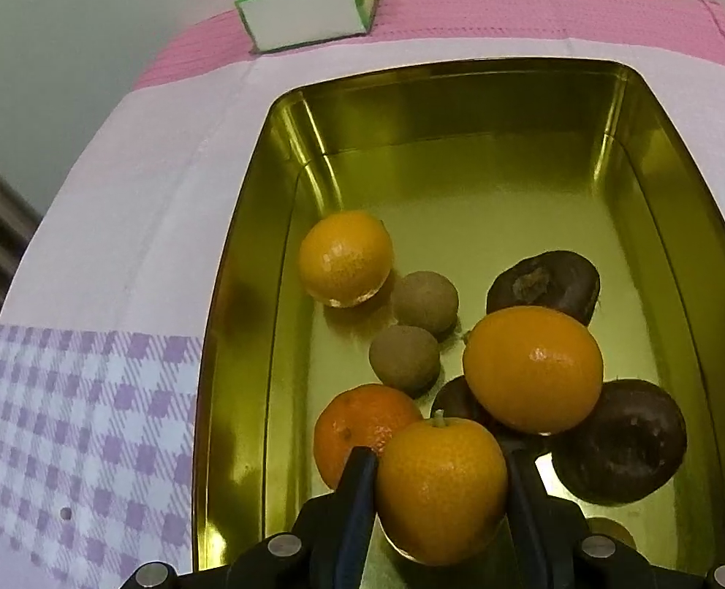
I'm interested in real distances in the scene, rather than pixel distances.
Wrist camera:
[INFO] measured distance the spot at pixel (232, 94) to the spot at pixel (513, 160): 8.4 in
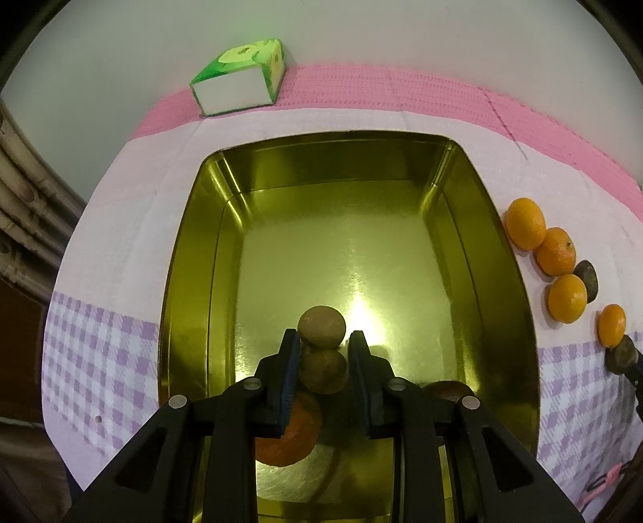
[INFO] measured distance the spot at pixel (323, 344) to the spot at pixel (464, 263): 4.2 in
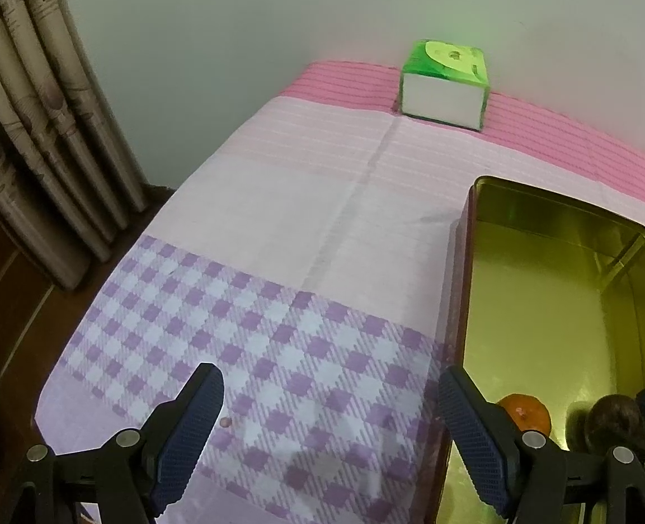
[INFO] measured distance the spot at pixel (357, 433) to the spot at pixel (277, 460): 1.9 in
